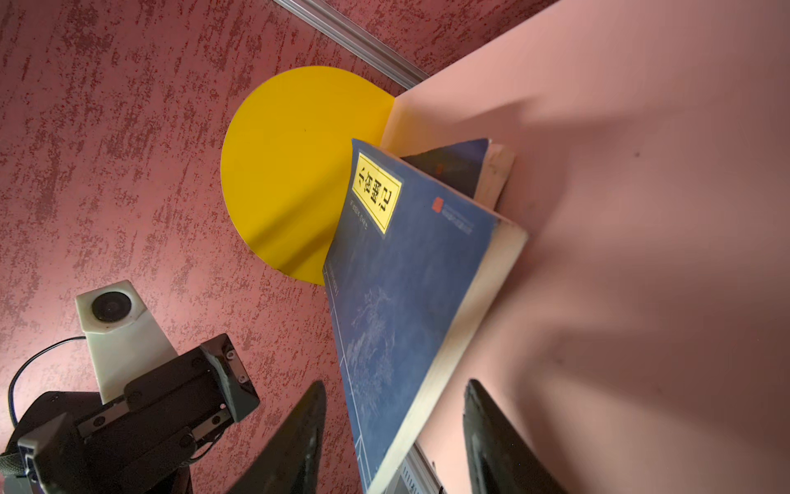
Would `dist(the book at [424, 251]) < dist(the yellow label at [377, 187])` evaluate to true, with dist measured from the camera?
Yes.
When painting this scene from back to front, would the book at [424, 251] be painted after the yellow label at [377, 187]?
Yes.
